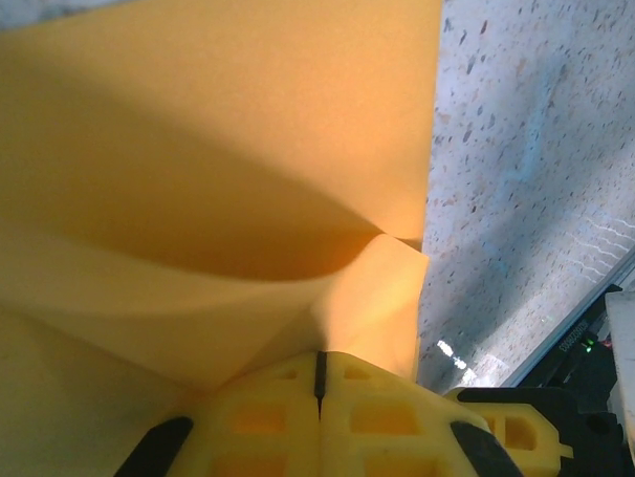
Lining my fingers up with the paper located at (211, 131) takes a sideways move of 1.4 cm to the left.
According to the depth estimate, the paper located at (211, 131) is 5.1 cm from the camera.
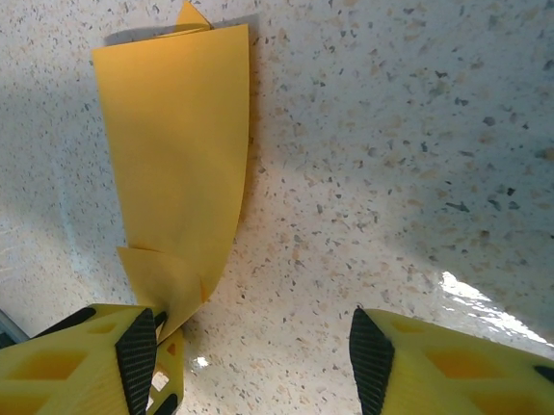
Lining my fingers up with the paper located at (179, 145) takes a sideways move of 3.1 cm to the left.
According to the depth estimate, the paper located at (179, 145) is 16.2 cm from the camera.
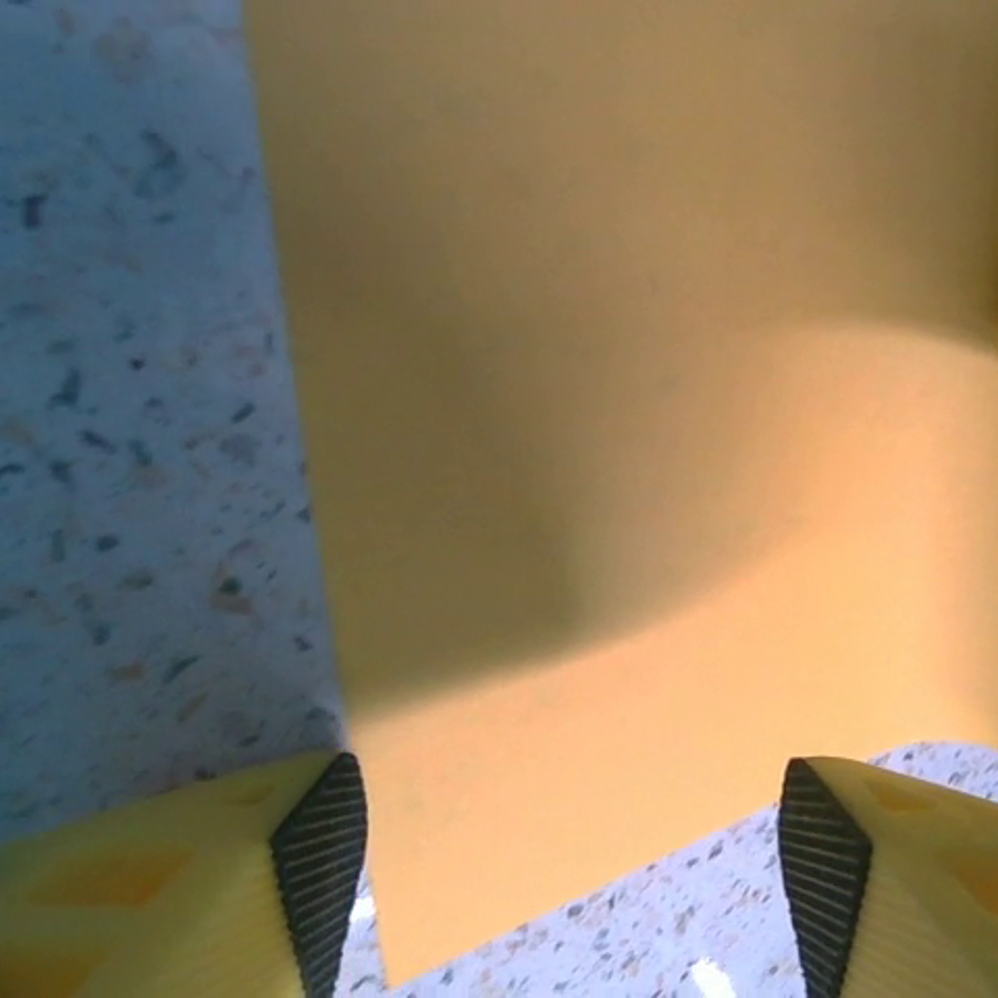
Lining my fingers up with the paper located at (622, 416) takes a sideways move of 0.6 cm to the right.
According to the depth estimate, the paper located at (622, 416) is 9.7 cm from the camera.
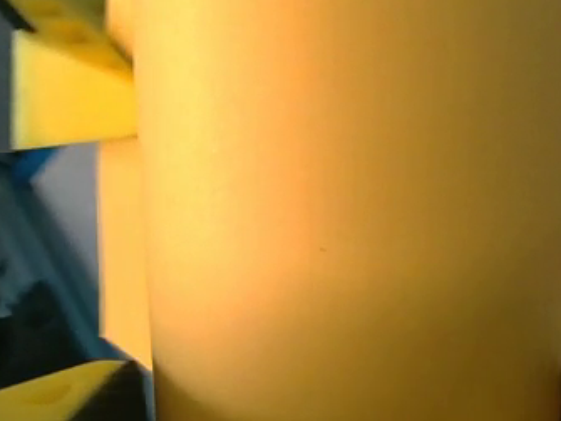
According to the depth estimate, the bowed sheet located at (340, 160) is 7.3 cm from the camera.
